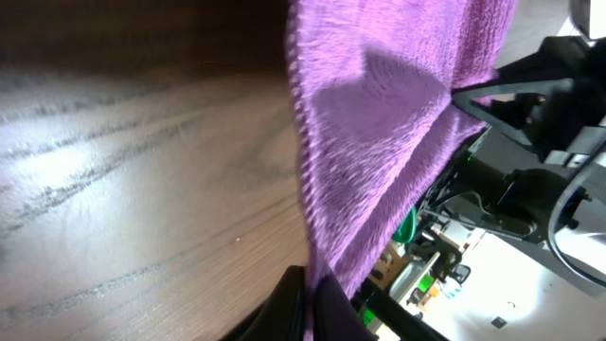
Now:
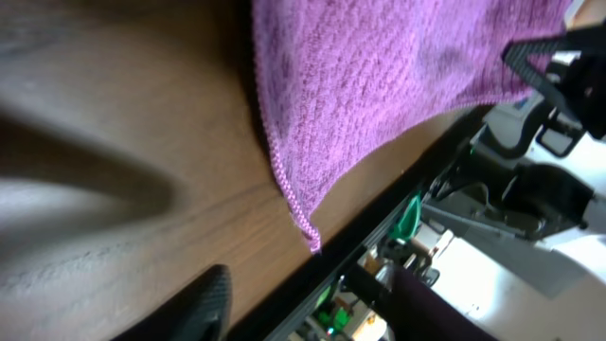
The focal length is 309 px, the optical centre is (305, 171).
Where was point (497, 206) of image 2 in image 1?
[491, 212]
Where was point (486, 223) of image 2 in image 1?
[484, 226]
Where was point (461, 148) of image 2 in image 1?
[458, 155]
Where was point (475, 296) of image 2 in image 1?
[511, 293]
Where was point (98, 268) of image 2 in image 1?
[143, 282]
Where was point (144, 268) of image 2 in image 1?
[172, 280]
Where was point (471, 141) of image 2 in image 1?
[469, 148]
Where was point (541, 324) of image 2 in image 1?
[586, 324]
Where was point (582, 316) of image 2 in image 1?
out of view
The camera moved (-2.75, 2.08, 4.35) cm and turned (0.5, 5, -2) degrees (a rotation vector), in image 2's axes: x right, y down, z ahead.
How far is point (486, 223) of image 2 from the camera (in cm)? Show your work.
Same point in image 1: (484, 226)
Lens distortion: small
Without the rotation = (484, 226) rotated by (-0.5, -5, 2) degrees = (448, 232)
Shift in x = 448 - 486 = -38 px
Pixels from centre = 448 - 305 = 143 px
Depth = (focal length × move right - pixels from centre × move ahead) / shift = (309 × (-2.75) - 143 × 4.35) / (-38) = (-849.75 - 622.05) / (-38) = -1471.8 / (-38) = 38.7 cm
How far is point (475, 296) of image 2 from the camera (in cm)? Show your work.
Same point in image 1: (511, 293)
Lens distortion: small
Without the rotation = (511, 293) rotated by (-0.5, -5, 2) degrees = (471, 296)
Shift in x = 471 - 475 = -4 px, too small to triangulate
Estimated depth ≈ 350.4 cm
